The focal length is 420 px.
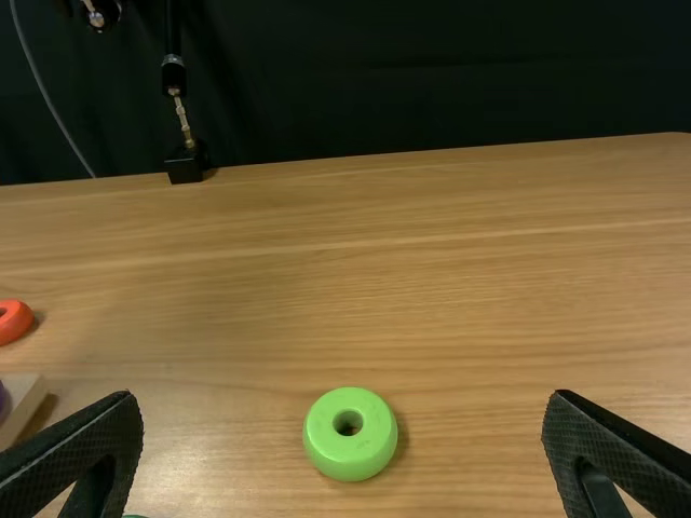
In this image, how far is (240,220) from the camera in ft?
1.578

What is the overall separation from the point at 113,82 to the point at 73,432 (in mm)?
743

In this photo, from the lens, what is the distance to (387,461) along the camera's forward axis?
0.225m

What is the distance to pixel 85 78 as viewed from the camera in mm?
666

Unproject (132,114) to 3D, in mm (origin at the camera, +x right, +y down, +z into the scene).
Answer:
(-345, -245, 695)

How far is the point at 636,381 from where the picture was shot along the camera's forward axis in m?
0.263

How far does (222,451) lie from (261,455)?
24mm

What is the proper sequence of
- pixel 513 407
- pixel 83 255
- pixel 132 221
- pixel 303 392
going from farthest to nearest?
1. pixel 132 221
2. pixel 83 255
3. pixel 303 392
4. pixel 513 407

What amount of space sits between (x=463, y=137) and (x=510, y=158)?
147mm

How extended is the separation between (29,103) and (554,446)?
0.884 m

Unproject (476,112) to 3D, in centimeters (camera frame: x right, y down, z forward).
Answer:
(22.0, -23.6, 66.3)

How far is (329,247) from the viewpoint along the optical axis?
419 millimetres

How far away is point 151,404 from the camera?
0.928ft

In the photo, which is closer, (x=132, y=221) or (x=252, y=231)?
(x=252, y=231)

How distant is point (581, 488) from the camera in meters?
0.080

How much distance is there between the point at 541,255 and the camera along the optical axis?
1.240ft

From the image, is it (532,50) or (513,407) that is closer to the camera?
(513,407)

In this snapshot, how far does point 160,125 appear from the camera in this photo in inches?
27.65

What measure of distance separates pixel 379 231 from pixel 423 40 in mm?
355

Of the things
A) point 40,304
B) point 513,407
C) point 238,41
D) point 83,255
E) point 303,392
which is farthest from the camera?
point 238,41

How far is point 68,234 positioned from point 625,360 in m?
0.566

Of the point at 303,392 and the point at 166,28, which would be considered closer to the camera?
the point at 303,392

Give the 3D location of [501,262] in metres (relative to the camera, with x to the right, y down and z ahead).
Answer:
(0.146, 0.002, 0.374)
